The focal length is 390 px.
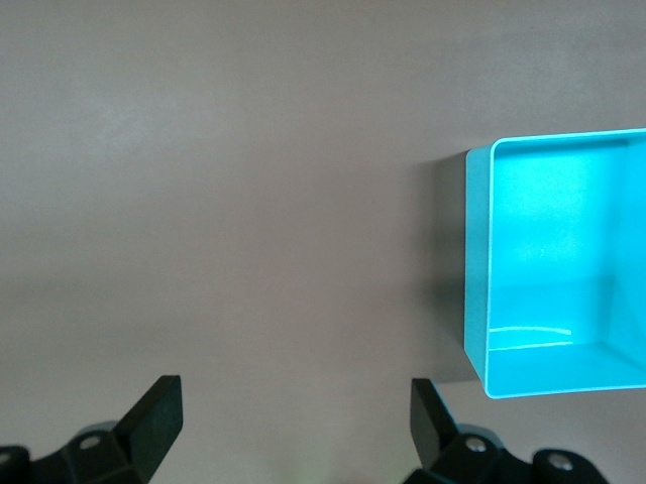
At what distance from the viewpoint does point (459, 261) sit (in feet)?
1.83

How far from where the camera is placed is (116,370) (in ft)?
1.91

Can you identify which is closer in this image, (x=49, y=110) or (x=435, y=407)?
(x=435, y=407)

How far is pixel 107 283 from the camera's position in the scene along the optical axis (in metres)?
0.55

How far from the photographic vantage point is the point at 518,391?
498 mm

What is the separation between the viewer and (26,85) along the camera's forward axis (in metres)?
0.49

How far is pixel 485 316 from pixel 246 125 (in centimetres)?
38.5

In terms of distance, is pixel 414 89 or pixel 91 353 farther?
pixel 91 353

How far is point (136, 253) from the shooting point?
1.786 ft

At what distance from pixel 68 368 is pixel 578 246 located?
0.77 m

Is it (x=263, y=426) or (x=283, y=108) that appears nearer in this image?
(x=283, y=108)

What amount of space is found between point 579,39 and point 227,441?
0.76 m

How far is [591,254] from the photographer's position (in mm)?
558

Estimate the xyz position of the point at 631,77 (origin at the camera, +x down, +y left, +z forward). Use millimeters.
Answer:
(-219, -401, 508)

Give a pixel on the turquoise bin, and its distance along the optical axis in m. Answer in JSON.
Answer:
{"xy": [477, 301], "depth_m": 0.504}

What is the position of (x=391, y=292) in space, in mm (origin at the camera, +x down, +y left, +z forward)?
(71, -95, 565)

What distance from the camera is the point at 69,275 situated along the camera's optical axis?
54.9cm

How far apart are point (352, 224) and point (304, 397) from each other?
28.0 cm
